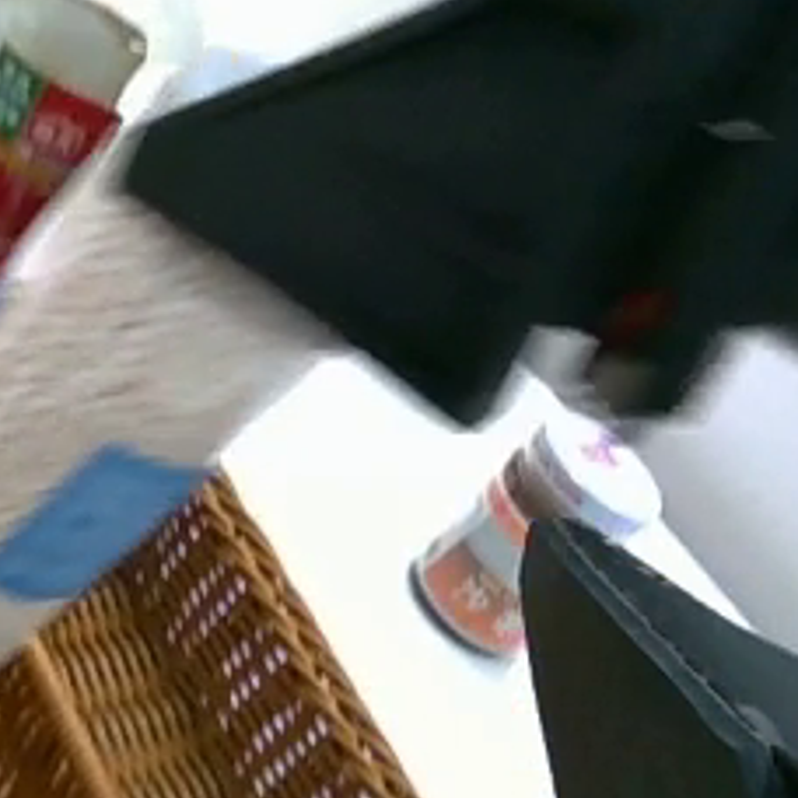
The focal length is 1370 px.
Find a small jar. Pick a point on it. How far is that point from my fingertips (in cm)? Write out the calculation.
Where the fingertips would meet: pixel (217, 549), depth ~ 14.9 cm
Small jar: pixel (579, 474), depth ~ 54.6 cm
Forward = object depth - fingertip depth = 54.6 - 14.9 = 39.7 cm
Right of the fingertips ~ 13.2 cm
Down from the fingertips ~ 1.4 cm
Distance = sqrt(forward**2 + right**2 + down**2) = sqrt(39.7**2 + 13.2**2 + 1.4**2) = 41.9 cm
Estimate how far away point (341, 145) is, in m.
0.209
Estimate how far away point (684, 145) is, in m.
0.184
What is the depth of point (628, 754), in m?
0.107
